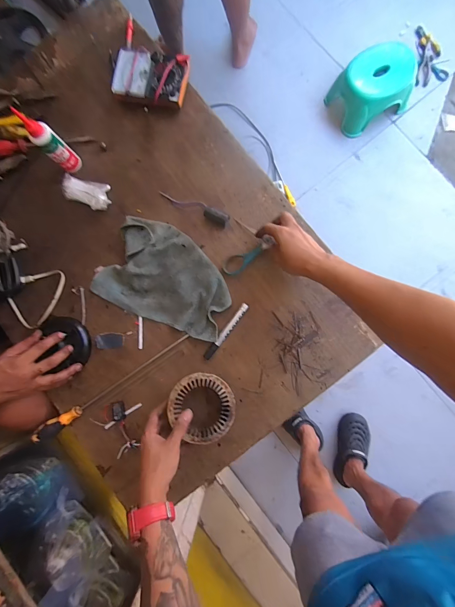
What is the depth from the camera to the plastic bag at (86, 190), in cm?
63.6
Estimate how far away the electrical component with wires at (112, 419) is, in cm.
59.6
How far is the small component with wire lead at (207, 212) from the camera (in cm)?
61.0
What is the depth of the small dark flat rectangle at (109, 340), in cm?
61.5
